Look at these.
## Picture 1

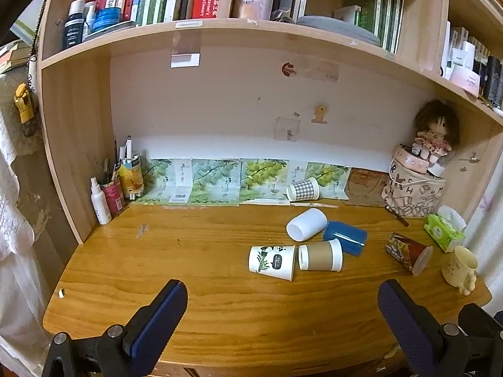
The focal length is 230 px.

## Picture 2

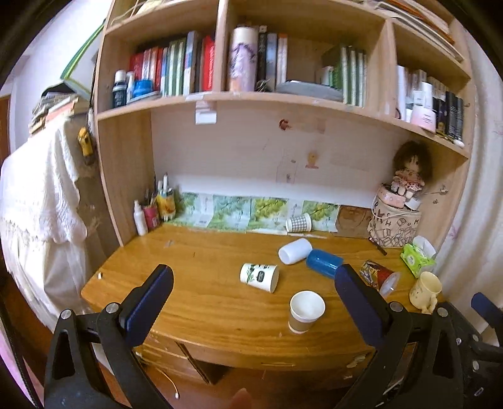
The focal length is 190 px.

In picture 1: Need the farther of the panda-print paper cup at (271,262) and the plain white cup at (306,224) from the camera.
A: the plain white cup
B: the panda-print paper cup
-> A: the plain white cup
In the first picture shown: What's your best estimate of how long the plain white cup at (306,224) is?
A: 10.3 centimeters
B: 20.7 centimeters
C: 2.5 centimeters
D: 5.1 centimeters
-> A: 10.3 centimeters
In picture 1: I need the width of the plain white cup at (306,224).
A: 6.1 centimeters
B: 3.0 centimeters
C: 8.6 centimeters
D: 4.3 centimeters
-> A: 6.1 centimeters
